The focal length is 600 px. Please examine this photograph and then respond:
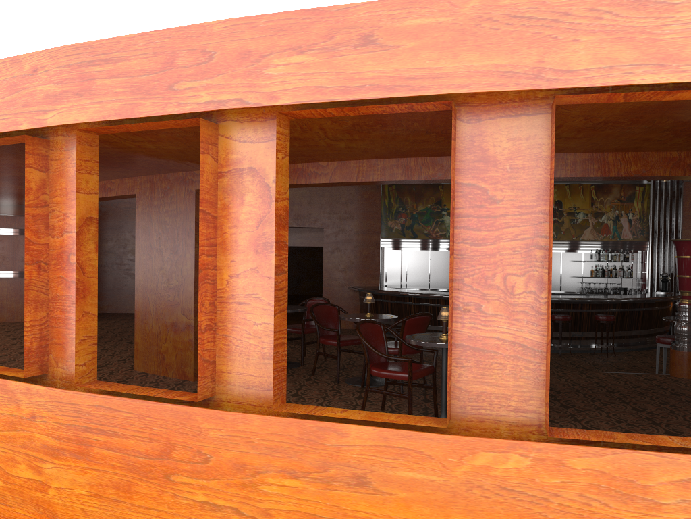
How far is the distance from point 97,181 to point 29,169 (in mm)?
444

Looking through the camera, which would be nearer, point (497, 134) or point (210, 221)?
point (497, 134)

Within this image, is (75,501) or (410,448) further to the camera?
(75,501)

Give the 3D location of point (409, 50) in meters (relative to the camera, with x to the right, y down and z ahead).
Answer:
(0.28, -0.95, 2.61)

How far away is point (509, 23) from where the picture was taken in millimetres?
2497

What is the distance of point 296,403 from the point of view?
5549 mm

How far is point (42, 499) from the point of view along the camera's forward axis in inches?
134

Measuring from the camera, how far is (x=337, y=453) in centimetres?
274

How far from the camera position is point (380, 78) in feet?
8.70

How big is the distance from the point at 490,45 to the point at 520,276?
1.01 meters

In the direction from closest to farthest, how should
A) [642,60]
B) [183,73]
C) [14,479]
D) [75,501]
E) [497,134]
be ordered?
[642,60] < [497,134] < [183,73] < [75,501] < [14,479]

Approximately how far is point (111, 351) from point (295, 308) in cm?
291

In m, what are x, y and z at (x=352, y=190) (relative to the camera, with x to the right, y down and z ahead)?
(0.17, -1.87, 14.47)

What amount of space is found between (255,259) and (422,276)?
1195 centimetres

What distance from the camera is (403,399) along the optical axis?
574 centimetres

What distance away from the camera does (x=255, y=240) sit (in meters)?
3.10

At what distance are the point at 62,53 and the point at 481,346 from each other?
2729 millimetres

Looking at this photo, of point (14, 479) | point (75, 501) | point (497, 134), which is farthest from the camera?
point (14, 479)

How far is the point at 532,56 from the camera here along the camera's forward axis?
2477 millimetres

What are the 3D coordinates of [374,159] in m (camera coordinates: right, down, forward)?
(0.27, -0.98, 5.44)

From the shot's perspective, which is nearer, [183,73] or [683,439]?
[683,439]

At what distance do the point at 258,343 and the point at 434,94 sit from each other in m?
1.51

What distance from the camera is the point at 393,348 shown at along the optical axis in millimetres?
6025
